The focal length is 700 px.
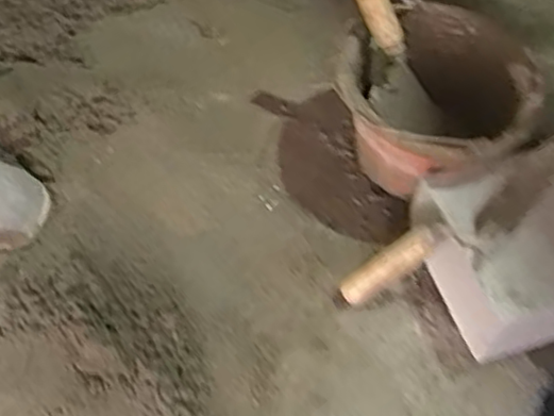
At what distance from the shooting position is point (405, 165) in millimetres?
833

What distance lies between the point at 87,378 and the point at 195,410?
11.6 centimetres

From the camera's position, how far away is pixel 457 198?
0.805 m

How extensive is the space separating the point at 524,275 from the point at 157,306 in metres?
0.401

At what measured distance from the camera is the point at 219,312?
80.9cm

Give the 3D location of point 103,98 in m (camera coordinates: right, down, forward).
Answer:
(-0.229, -0.145, 0.935)

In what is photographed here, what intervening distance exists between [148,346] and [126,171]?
0.844 feet

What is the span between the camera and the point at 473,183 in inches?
31.41

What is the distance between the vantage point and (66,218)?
0.865 metres

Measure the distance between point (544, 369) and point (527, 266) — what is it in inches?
5.66

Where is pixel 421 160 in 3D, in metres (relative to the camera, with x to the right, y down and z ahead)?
(0.166, -0.055, 0.804)

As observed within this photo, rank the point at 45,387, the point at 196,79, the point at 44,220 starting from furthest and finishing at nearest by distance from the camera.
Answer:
the point at 196,79 > the point at 44,220 > the point at 45,387

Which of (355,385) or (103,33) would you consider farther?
(103,33)

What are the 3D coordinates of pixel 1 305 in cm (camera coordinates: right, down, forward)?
(-30.2, 10.7, 77.9)

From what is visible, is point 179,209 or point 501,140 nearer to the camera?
point 501,140

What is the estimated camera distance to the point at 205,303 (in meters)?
0.814

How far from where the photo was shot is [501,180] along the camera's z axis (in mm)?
765

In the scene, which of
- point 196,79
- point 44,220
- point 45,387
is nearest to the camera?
point 45,387

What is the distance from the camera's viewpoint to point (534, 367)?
2.609 ft

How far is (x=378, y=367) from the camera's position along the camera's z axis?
77.6cm

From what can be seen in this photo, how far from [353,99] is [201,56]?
31.5 cm

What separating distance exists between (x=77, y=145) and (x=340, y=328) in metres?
0.411

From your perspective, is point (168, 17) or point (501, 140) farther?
point (168, 17)
